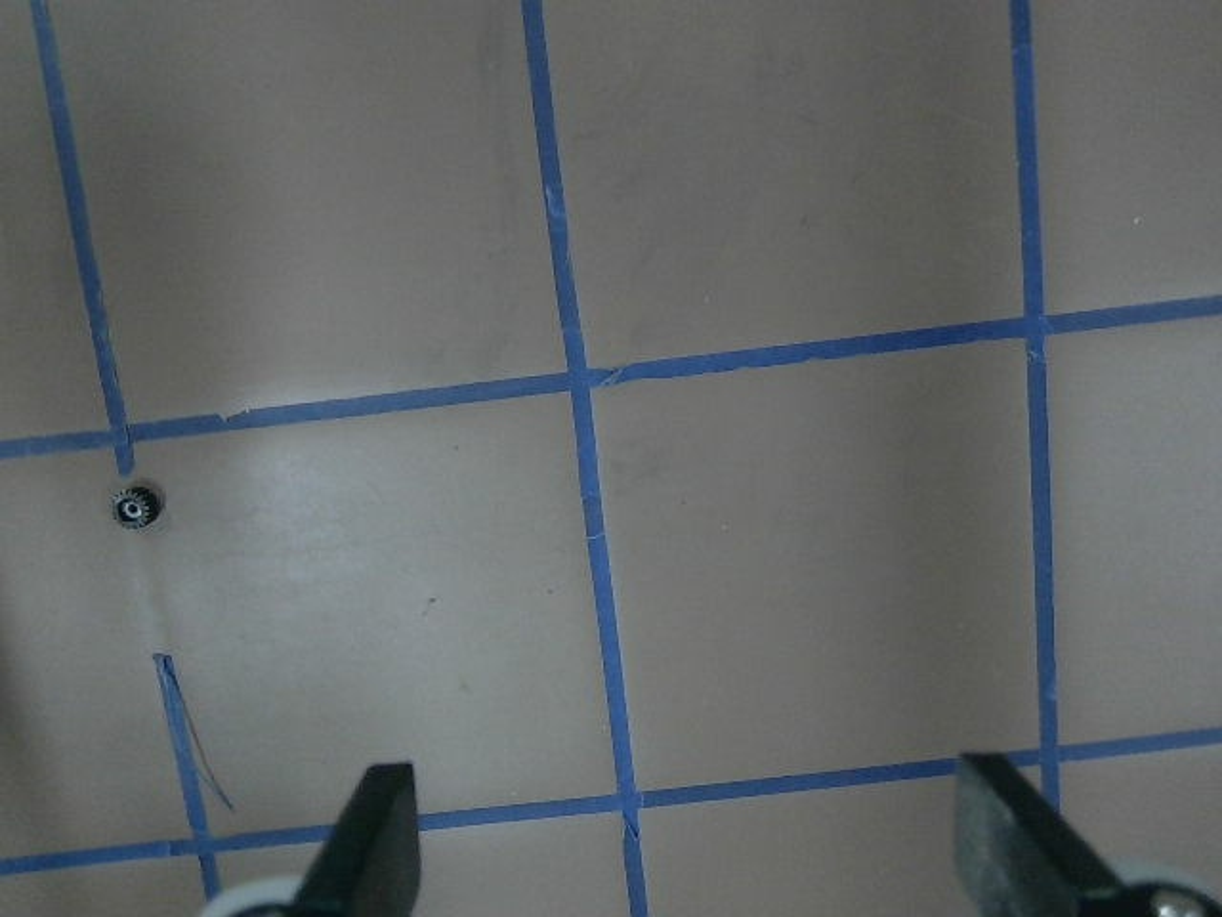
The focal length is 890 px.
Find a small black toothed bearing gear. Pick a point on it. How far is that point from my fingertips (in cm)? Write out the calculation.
Where the fingertips would meet: pixel (680, 778), depth: about 16.0 cm
Small black toothed bearing gear: pixel (138, 505), depth: about 47.3 cm
Ahead = object depth - fingertip depth = 47.3 - 16.0 = 31.3 cm
Right of the fingertips: about -26.6 cm
Down from the fingertips: about -3.3 cm
Straight-line distance = sqrt(ahead^2 + right^2 + down^2) = sqrt(31.3^2 + (-26.6)^2 + (-3.3)^2) = 41.2 cm
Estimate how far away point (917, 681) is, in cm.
49.0
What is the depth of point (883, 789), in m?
0.50
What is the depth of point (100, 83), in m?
0.44
